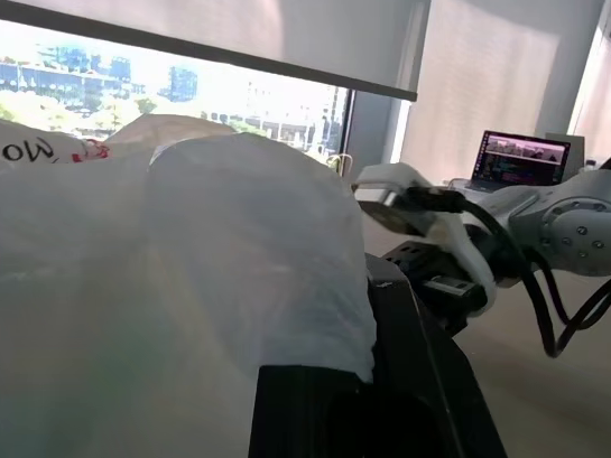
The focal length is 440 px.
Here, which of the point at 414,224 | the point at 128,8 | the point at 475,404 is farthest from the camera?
the point at 128,8

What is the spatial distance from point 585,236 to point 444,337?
0.832 ft

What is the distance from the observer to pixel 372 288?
0.071 m

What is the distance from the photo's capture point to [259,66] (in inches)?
35.21

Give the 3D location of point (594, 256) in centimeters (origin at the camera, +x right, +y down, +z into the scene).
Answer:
(17.8, 1.7, 27.0)

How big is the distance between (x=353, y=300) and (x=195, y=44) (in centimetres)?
84.4

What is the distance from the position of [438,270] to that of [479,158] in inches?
51.69

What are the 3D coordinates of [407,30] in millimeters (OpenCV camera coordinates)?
(252, -492, 1100)

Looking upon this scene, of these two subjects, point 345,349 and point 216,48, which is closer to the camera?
point 345,349

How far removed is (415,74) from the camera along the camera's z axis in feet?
3.836

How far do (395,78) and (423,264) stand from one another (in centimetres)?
97.6

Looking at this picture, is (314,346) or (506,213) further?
(506,213)

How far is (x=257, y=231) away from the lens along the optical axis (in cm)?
7.8

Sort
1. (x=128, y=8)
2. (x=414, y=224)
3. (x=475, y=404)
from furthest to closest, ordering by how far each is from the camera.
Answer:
(x=128, y=8)
(x=414, y=224)
(x=475, y=404)

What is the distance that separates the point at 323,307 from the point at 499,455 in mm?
30

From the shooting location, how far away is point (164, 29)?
0.764 metres

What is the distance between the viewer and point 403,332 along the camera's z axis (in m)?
0.064

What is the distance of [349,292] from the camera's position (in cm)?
6.8

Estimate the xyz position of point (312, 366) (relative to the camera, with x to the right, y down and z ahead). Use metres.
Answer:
(0.001, 0.019, 0.061)

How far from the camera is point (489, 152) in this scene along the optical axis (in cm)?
143.4

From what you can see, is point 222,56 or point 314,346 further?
point 222,56

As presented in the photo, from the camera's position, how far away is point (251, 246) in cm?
7.8
